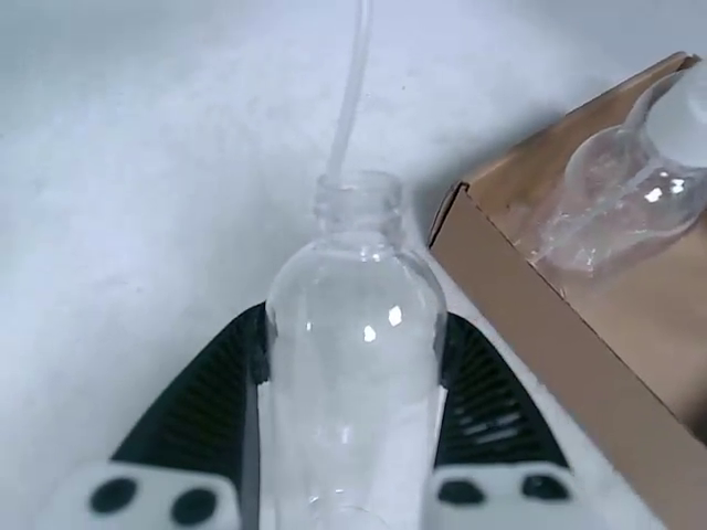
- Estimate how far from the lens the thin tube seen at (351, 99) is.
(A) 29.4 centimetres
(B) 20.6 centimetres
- A
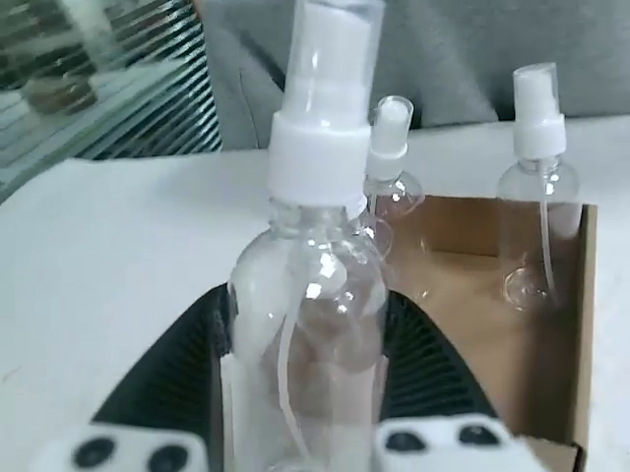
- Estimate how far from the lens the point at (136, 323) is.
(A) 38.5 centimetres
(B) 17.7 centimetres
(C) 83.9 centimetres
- A
